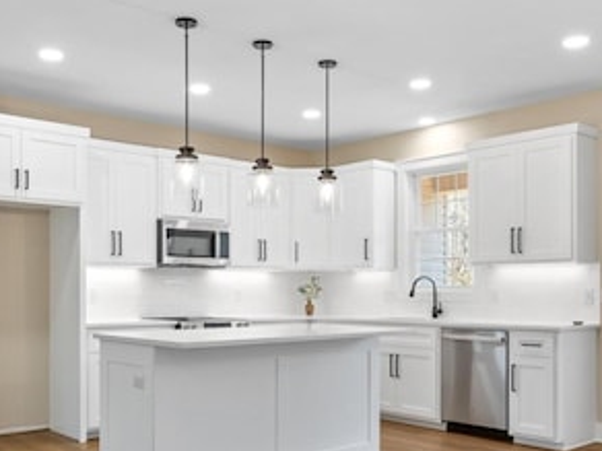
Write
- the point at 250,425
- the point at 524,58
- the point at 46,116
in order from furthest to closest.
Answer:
the point at 46,116, the point at 524,58, the point at 250,425

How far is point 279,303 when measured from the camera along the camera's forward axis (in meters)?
7.76

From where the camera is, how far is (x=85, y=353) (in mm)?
5586

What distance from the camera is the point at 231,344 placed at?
3.80 metres

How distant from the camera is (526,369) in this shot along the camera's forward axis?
5.53 meters

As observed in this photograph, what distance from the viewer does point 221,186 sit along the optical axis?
6882mm

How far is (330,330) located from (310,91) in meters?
2.14

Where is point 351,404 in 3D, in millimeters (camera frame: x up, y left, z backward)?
(-1204, -336, -4796)

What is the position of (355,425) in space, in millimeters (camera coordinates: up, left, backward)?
(-1348, -366, -4810)

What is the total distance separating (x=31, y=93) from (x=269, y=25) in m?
2.35

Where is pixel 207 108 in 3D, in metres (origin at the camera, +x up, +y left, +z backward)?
(0.99, 0.81, -6.36)

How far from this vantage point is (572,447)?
210 inches

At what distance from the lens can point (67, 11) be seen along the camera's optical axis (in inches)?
165

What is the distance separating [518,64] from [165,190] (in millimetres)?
3047

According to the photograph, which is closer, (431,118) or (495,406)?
(495,406)

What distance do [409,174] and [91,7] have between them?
3.93 m

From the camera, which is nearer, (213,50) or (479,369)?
(213,50)

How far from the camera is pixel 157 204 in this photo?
638 centimetres

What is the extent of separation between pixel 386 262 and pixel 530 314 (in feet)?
5.12

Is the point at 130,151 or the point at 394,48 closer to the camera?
the point at 394,48

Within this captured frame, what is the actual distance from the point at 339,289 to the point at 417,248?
105 cm

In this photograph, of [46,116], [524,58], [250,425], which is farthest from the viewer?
[46,116]

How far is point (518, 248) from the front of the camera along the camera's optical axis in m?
5.95
